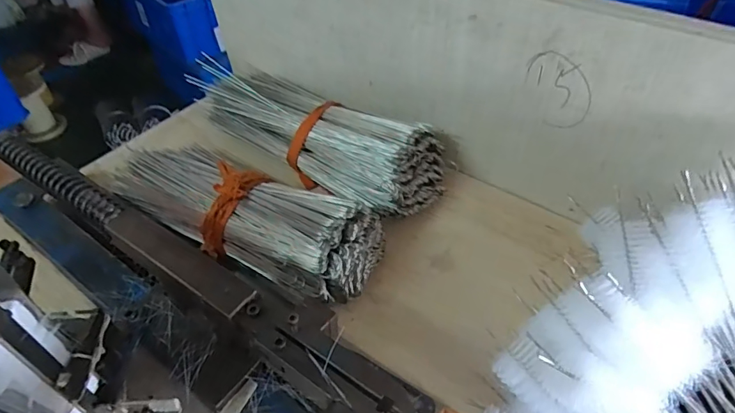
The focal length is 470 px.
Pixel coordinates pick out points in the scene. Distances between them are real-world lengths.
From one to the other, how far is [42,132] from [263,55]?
2.082 metres

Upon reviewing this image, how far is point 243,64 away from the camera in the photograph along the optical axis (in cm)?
80.9

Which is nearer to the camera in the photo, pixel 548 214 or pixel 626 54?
pixel 626 54

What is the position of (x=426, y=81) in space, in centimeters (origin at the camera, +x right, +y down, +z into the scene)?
(7.8, -16.5, 61.6)

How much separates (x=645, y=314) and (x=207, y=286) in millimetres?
330

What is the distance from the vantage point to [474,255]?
57.9 centimetres

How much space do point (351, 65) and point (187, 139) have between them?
304 millimetres

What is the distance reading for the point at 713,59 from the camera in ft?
1.309

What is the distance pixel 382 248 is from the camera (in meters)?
0.559

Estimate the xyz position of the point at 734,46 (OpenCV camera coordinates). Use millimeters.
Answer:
(304, -132, 387)

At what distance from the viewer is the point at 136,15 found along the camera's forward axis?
7.427ft

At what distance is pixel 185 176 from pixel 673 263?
0.540 m

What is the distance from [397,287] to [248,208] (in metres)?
0.200

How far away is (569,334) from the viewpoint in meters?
0.359

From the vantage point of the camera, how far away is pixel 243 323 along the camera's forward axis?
34.2cm

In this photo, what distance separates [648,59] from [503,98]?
16.2 centimetres

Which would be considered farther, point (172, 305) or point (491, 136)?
point (491, 136)

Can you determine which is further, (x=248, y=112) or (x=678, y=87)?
(x=248, y=112)

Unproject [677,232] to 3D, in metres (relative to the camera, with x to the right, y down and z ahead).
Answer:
(0.223, 0.019, 0.337)

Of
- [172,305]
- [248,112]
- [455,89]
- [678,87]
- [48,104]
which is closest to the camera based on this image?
[678,87]

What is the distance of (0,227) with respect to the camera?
646mm

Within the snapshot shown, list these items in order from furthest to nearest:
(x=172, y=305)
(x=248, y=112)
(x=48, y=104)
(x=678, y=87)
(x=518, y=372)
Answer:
1. (x=48, y=104)
2. (x=248, y=112)
3. (x=172, y=305)
4. (x=678, y=87)
5. (x=518, y=372)

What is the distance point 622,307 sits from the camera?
348mm
